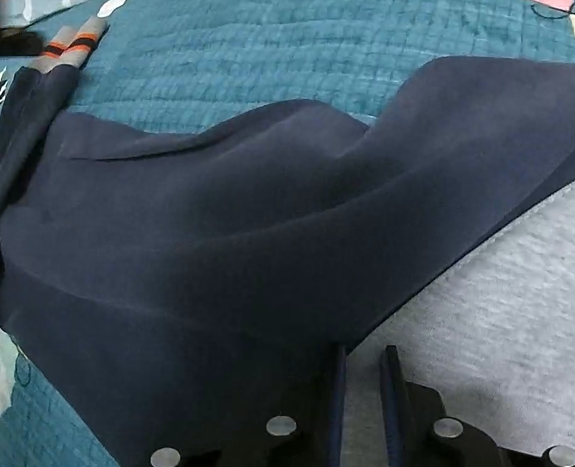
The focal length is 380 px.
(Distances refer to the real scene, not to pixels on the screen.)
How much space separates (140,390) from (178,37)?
0.20 meters

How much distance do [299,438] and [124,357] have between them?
0.290 feet

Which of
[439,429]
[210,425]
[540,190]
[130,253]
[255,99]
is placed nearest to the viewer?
[439,429]

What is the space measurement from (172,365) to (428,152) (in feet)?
0.36

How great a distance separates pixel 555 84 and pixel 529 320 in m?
0.08

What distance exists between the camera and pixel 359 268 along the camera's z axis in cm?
10.6

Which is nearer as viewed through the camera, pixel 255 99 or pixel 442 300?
pixel 442 300

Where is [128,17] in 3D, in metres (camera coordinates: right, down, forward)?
(-0.141, -0.179, 0.257)

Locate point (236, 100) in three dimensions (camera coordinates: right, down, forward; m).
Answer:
(-0.025, -0.063, 0.169)

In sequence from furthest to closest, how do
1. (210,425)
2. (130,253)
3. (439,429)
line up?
1. (130,253)
2. (210,425)
3. (439,429)

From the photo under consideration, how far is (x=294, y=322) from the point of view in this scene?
4.35 inches

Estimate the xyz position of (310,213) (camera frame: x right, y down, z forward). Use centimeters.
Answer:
(0.7, -0.6, 11.7)

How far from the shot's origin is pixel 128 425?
0.13m

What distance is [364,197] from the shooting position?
0.362ft

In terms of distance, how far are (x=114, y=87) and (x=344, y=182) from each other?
191 mm

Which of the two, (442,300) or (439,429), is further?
(442,300)

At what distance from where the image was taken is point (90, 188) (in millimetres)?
178

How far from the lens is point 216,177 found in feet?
0.46

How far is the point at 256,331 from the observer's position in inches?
4.47

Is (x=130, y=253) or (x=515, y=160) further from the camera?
(x=130, y=253)

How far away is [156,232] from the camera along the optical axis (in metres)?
0.14

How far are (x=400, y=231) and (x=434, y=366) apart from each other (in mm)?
41

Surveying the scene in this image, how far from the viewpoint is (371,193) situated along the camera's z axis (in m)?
0.11
